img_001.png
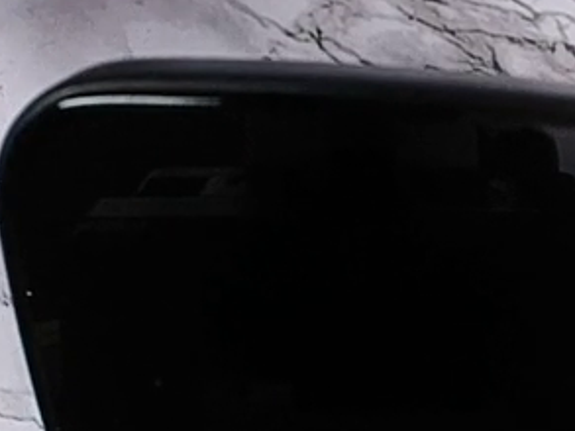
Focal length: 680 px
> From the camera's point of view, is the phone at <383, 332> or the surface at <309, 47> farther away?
the surface at <309, 47>
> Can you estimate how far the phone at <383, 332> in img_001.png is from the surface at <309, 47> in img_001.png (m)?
0.123 m
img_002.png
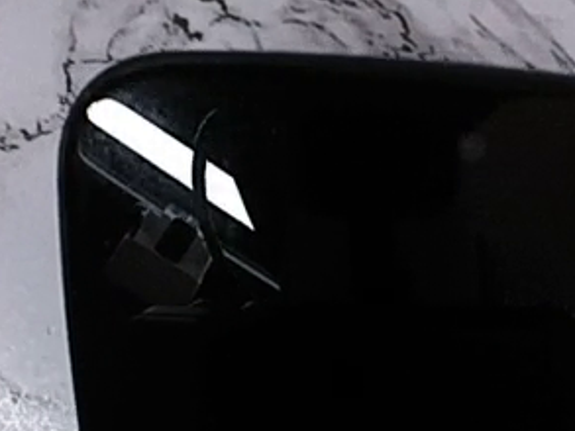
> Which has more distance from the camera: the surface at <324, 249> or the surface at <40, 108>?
the surface at <40, 108>
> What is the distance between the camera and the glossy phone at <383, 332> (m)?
0.067 m
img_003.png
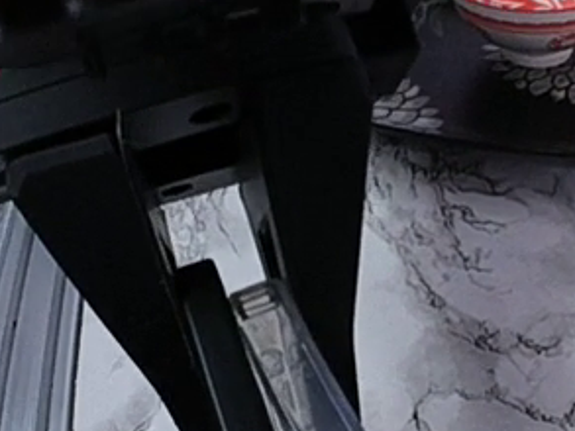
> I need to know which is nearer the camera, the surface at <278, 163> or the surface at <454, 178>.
the surface at <278, 163>
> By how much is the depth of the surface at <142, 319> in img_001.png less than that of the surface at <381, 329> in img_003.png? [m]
0.229 m
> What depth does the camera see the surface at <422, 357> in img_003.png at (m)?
0.280 m
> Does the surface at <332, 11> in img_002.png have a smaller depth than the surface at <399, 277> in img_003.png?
yes
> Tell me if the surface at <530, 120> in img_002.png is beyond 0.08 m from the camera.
no
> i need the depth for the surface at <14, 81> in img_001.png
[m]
0.177 m
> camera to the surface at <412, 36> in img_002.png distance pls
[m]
0.116 m
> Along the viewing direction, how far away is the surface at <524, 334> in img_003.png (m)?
0.276 m
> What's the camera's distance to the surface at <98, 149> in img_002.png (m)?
0.066 m
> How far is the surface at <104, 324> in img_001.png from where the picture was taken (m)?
0.068 m
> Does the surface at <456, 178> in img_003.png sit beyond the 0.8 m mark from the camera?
no
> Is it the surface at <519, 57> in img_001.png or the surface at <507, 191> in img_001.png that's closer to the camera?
the surface at <507, 191> in img_001.png
